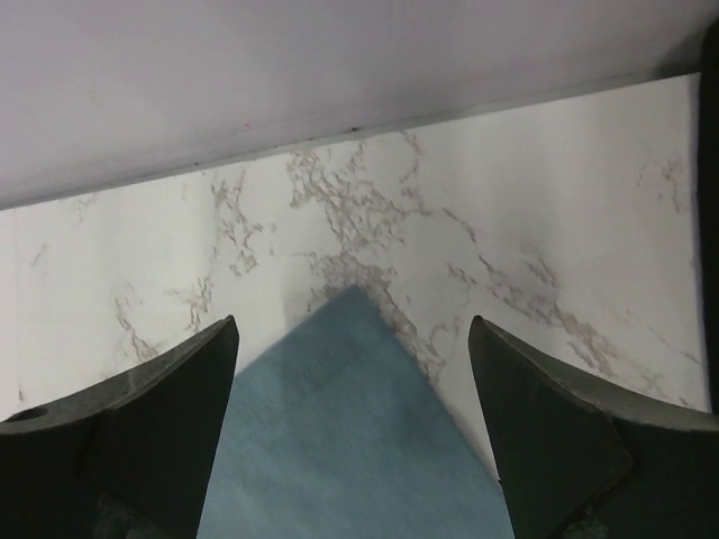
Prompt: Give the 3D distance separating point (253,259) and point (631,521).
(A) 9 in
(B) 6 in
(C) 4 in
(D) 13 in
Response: B

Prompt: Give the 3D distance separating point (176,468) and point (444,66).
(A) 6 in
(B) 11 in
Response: A

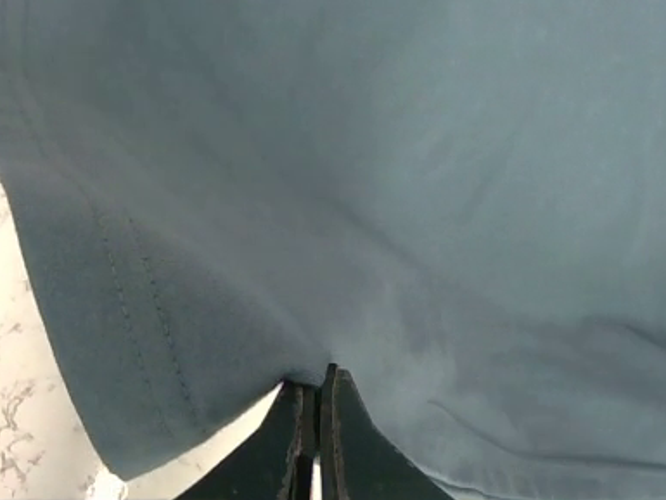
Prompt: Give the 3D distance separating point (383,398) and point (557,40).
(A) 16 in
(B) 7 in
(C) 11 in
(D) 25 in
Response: B

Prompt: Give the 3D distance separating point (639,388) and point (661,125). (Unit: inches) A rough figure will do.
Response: 6 in

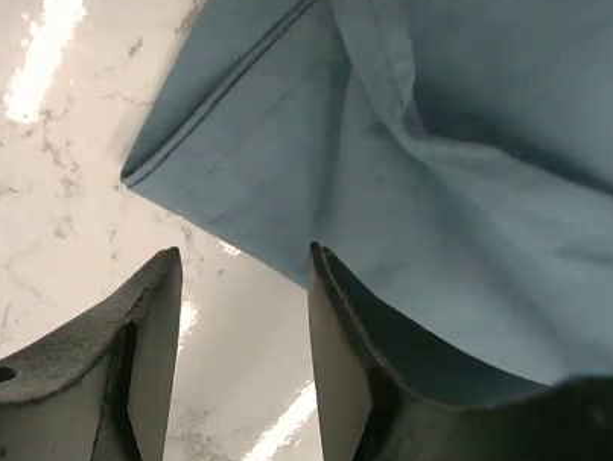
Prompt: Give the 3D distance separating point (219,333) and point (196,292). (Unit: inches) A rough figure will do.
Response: 1 in

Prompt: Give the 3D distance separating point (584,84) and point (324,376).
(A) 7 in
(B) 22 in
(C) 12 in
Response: A

